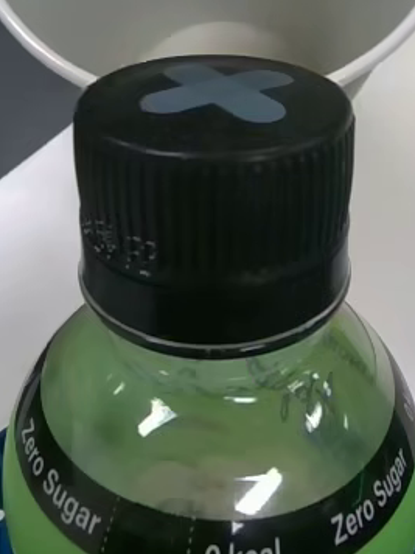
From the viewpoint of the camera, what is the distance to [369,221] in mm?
444

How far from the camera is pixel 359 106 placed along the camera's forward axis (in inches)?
18.13

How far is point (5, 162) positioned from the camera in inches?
24.62

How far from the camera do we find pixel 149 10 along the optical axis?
0.42 meters

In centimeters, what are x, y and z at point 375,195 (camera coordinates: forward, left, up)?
(44.7, -12.5, 6.1)

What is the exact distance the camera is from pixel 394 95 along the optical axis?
461 millimetres

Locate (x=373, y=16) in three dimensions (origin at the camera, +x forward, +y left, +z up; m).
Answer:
(0.325, -0.093, 0.145)

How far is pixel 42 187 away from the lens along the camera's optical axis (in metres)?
0.46

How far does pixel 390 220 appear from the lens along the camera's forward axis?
444 mm

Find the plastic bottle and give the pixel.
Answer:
(218, 447)

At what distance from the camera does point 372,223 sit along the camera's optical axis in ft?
1.46

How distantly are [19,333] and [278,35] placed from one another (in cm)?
28.4
